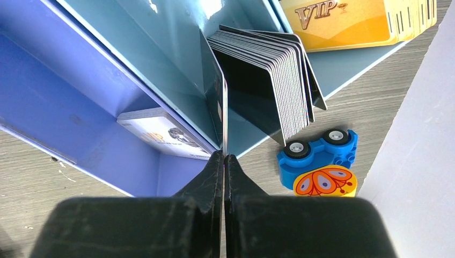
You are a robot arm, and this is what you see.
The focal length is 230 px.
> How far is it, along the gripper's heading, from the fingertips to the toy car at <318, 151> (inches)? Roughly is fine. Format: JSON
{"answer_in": 3}
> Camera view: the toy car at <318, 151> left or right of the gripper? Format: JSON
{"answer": "right"}
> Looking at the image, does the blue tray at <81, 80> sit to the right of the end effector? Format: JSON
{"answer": false}
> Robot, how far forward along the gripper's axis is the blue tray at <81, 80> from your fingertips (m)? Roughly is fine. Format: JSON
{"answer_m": 0.06}
